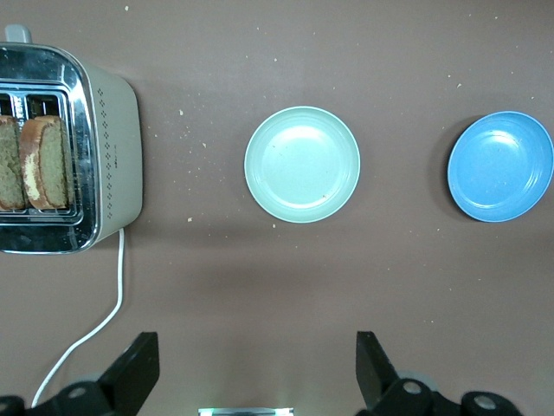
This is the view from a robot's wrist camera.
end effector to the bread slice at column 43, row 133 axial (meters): 0.205
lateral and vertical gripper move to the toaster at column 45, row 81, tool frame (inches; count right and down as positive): [-10.1, -7.5]
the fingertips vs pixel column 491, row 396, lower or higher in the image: higher
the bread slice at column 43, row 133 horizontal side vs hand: left
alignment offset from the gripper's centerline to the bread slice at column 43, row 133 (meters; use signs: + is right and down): [-0.244, -0.129]
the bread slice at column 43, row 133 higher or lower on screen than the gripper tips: higher
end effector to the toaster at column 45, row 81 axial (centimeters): 23.0
